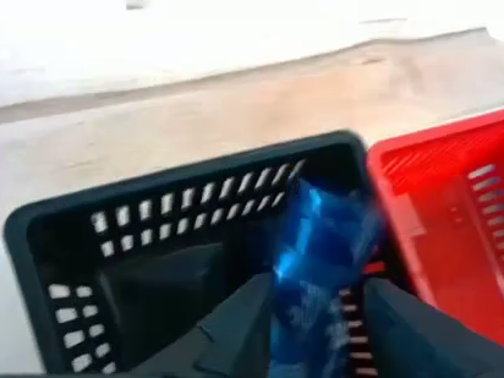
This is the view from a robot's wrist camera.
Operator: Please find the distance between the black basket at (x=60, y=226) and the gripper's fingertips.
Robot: Approximately 7.7 centimetres
